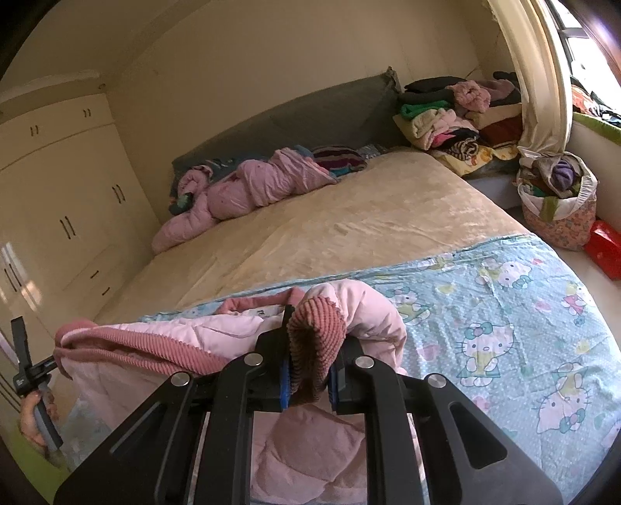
Operator: Tell me if the blanket near x=485, y=311 is nearer to the camera than 25 cm. (Y/N)
Robot: N
Operator: Tell me if pixel x=115, y=160 is nearer to the camera than 100 cm. (Y/N)
Robot: N
Operator: Tell me if pixel x=501, y=313 is nearer to the camera than 10 cm. (Y/N)
Robot: N
Operator: Tell me if pixel x=274, y=404 is nearer to the camera than 10 cm. (Y/N)
Robot: Y
Operator: Tell me if pixel x=201, y=69 is nearer to the camera than 400 cm. (Y/N)
Robot: Y
Operator: Tell me if pixel x=176, y=218 is nearer to the camera than 80 cm. (Y/N)
Robot: N
Operator: How much distance separates the camera from pixel x=311, y=262, in cm? Digits only.
Robot: 66.0
